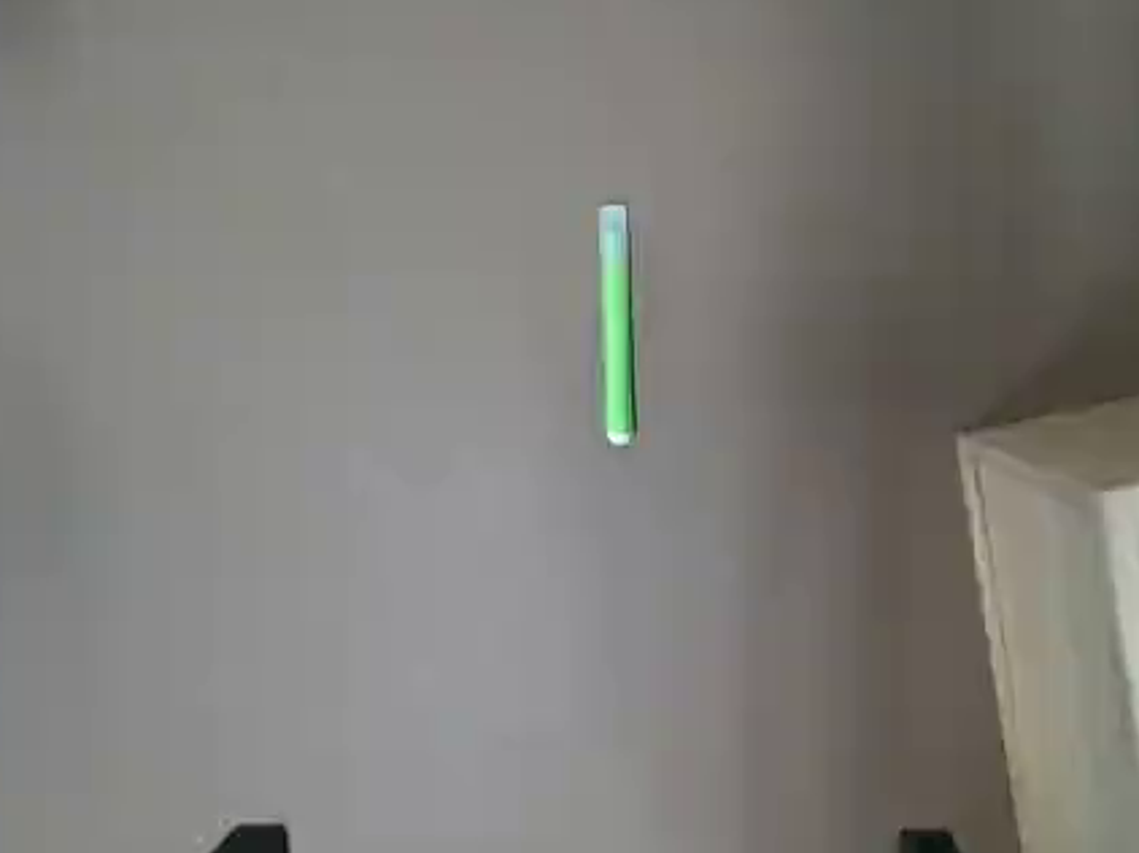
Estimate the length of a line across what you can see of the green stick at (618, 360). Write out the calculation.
Real span ~ 13.3 cm
Edge pixels: (618, 206), (618, 444)
Span in pixels = 444 - 206 = 238 px
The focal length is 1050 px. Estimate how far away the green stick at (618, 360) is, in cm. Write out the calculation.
Distance = focal length * real span / span in pixels = 1050 * 13.3 / 238 = 58.7 cm
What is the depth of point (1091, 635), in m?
0.45
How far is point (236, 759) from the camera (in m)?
0.64
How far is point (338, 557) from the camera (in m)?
0.62
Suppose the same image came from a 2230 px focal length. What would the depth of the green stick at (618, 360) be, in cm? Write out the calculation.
Distance = focal length * real span / span in pixels = 2230 * 13.3 / 238 = 124.6 cm
